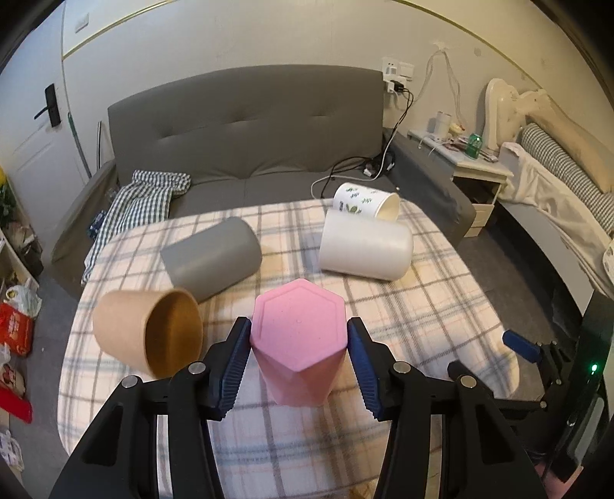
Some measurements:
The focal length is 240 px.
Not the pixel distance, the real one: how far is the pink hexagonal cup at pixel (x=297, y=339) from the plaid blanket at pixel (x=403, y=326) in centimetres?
roughly 18.0 centimetres
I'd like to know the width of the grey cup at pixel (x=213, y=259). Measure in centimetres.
roughly 7.0 centimetres
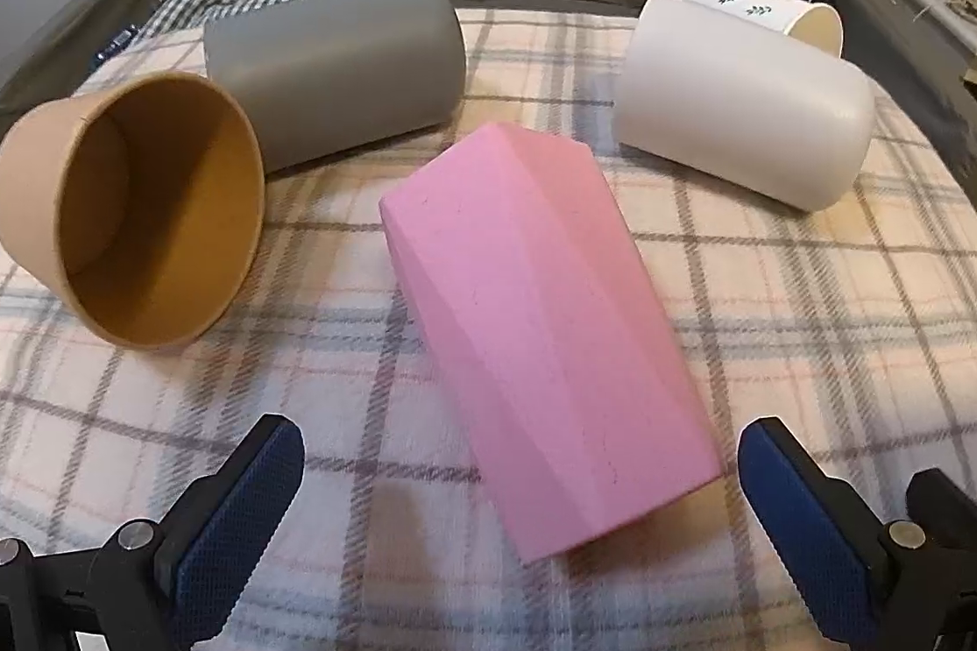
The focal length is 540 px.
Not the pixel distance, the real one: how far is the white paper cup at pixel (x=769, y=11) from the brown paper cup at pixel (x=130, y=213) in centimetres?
roughly 31.9 centimetres
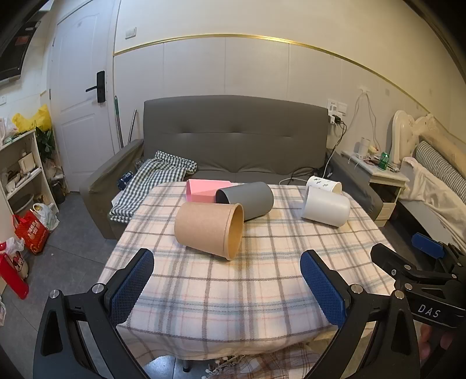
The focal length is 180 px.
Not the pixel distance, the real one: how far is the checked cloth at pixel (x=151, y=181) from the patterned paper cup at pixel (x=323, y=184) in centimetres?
roughly 73.6 centimetres
